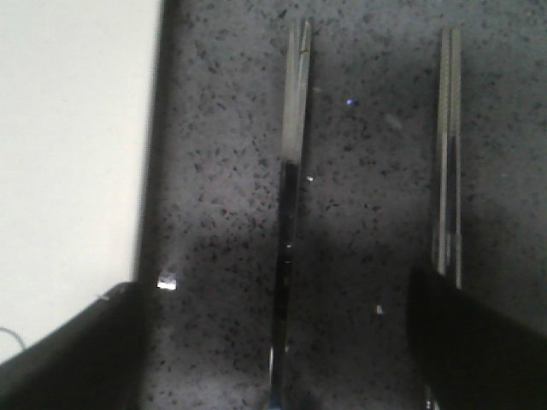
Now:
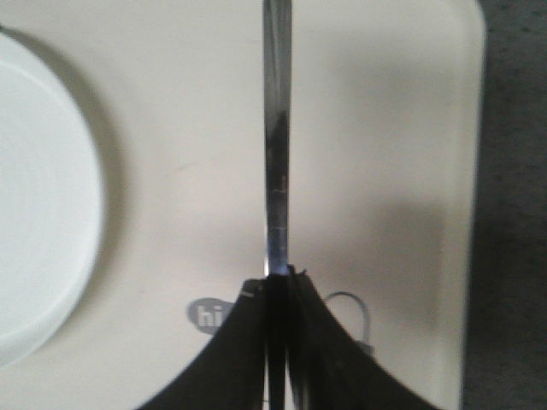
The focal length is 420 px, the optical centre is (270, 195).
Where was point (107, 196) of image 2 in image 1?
out of view
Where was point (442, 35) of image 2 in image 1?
out of view
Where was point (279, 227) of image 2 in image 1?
moved
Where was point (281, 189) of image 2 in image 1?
moved
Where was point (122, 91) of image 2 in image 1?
out of view
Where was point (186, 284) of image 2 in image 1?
out of view
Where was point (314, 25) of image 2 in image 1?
out of view
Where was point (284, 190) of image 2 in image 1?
moved
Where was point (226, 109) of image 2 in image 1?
out of view
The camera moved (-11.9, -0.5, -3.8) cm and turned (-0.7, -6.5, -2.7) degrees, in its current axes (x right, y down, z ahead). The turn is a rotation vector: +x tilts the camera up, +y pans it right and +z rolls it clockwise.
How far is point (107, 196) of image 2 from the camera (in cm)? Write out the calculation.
Same point in image 1: out of view, so can't triangulate
Depth ≈ 22.2 cm
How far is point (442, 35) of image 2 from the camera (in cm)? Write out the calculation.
Same point in image 1: out of view, so can't triangulate
Depth ≈ 20.2 cm
